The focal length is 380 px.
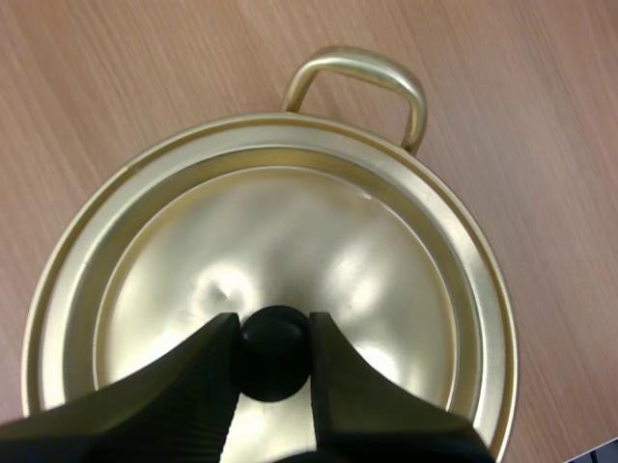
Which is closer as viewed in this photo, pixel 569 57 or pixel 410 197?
pixel 410 197

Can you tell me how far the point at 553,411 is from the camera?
0.716 ft

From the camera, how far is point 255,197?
151 millimetres

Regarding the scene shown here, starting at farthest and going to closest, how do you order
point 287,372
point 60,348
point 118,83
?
point 118,83, point 60,348, point 287,372

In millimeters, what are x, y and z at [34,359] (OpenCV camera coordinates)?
(-103, 47, 136)

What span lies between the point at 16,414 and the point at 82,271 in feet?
0.45

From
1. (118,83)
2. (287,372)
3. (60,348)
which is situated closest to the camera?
(287,372)

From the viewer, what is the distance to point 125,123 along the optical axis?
21.3 cm

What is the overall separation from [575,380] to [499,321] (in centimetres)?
12.2

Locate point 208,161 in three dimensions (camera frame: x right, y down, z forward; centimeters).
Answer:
(-4.2, -2.7, 14.7)

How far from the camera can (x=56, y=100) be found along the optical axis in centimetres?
21.3

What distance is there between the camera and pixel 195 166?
0.479 ft

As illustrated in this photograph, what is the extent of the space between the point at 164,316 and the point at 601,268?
0.24 m

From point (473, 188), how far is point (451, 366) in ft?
0.36

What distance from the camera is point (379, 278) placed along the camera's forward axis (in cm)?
15.3

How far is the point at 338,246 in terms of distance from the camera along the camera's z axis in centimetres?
15.2

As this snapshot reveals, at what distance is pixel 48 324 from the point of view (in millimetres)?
137

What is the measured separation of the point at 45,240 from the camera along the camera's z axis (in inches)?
8.30

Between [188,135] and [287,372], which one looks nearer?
[287,372]

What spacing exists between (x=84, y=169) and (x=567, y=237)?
283mm

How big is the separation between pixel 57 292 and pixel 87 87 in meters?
0.14

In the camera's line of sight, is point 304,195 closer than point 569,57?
Yes

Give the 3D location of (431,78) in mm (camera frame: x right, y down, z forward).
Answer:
(68, -90, 219)
